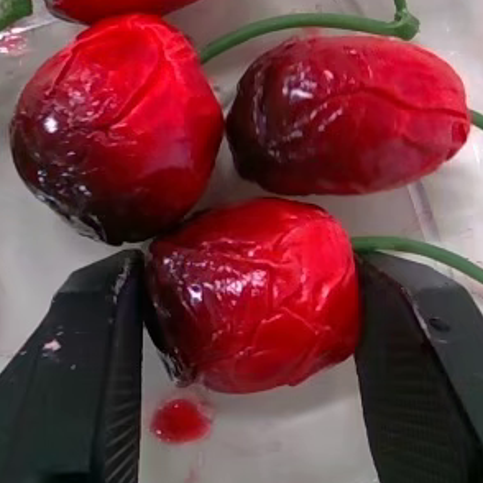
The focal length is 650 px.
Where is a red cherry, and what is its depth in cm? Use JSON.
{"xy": [255, 281], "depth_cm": 8.1}
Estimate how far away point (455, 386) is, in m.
0.064
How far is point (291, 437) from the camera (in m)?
0.103
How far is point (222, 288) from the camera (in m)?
0.082
